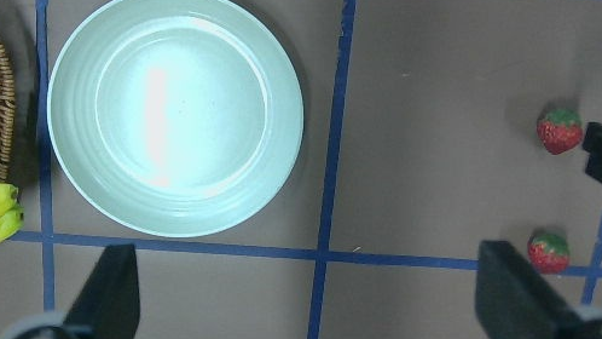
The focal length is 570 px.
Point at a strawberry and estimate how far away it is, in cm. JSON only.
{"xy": [559, 130], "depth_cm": 43.4}
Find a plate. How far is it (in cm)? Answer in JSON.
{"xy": [174, 99], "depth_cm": 44.9}
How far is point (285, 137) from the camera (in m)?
0.446
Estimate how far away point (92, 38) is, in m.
0.426
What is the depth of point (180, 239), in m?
0.488
